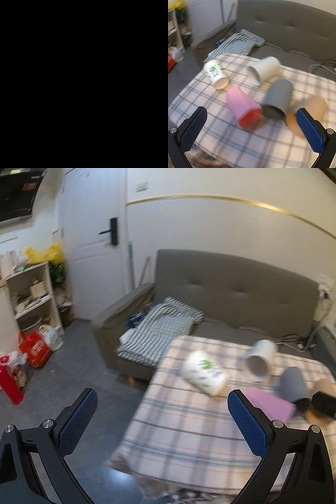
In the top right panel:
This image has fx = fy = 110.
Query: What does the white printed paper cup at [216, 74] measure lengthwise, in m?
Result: 0.105
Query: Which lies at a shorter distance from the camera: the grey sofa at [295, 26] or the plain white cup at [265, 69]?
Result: plain white cup
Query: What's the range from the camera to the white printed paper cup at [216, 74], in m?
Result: 0.312
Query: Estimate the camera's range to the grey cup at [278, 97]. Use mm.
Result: 240
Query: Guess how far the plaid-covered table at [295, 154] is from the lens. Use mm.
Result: 191
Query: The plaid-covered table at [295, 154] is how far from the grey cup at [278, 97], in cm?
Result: 15.1
